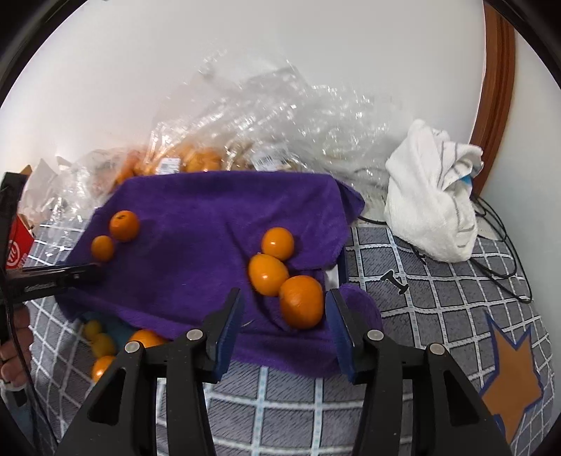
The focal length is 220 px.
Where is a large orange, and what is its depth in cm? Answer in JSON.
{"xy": [301, 301], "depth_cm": 14.4}
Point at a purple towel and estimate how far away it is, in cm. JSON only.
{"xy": [196, 218], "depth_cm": 25.6}
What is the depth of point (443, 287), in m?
0.184
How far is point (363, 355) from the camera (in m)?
0.068
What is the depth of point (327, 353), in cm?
12.4
